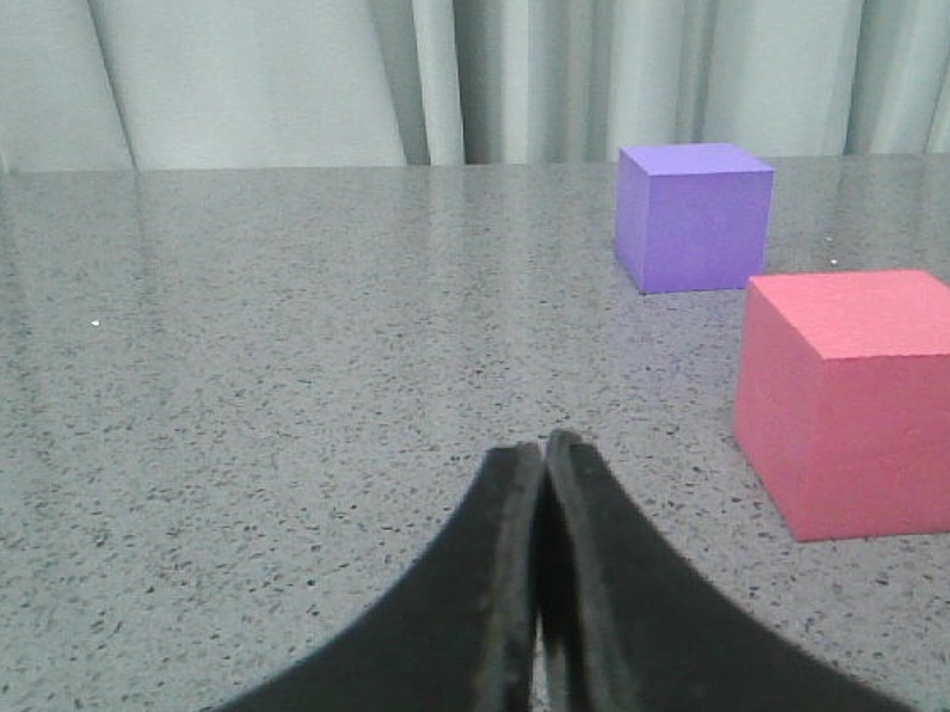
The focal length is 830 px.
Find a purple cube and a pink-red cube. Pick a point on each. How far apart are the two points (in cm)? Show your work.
Purple cube: pixel (692, 223), depth ≈ 39.6 cm
Pink-red cube: pixel (881, 399), depth ≈ 22.3 cm
Difference across the image ≈ 6.6 cm
Depth difference = 39.6 − 22.3 = 17.3 cm
Total distance = √(difference across the image² + depth difference²) = √(6.6² + 17.3²) = 18.5 cm
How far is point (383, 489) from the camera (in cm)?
26.1
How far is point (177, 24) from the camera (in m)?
0.581
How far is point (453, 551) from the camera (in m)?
0.087
